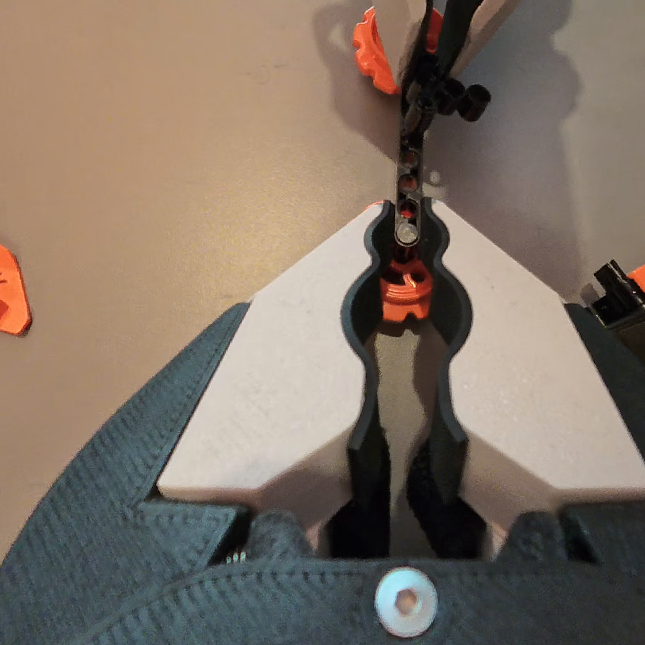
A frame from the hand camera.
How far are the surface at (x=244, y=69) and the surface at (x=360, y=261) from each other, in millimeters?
I get 109 mm.
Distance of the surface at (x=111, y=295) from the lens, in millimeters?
Somewhere near 162 mm.
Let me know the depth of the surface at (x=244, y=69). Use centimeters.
It's about 17 cm away.
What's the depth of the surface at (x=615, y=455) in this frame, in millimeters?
Maybe 64 mm.
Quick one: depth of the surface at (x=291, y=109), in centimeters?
Around 17 cm.
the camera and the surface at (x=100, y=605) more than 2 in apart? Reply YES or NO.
YES
